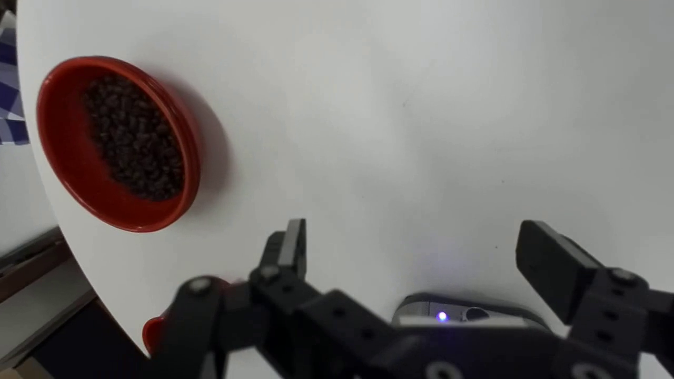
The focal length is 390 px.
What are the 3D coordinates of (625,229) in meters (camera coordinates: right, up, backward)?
(0.226, -0.030, -0.306)

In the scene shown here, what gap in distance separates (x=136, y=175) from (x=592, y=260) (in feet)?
1.35

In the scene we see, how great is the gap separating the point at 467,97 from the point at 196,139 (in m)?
0.25

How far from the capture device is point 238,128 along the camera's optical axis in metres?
0.38

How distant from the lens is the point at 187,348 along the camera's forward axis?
86mm

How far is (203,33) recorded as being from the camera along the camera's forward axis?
0.34 m

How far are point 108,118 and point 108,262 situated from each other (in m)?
0.25

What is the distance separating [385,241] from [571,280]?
0.854 feet

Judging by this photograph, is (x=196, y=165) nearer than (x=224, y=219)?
Yes

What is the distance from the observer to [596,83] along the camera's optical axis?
270 millimetres

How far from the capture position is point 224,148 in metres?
0.39

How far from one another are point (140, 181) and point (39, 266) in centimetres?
87.5

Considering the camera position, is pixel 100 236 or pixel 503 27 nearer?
pixel 503 27

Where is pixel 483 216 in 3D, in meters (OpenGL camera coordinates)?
(0.129, -0.023, -0.344)

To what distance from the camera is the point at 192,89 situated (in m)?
0.37

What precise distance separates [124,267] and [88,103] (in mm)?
246

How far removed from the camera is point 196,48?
351 millimetres

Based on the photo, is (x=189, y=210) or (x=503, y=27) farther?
(x=189, y=210)

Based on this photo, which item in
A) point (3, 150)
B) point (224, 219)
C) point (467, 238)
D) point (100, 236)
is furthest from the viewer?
point (3, 150)

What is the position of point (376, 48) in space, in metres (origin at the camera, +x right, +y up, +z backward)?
(0.029, 0.113, -0.305)

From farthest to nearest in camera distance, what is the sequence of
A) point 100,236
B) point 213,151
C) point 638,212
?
point 100,236 > point 213,151 > point 638,212

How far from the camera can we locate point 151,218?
1.299 ft

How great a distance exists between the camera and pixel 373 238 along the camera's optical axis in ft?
1.27
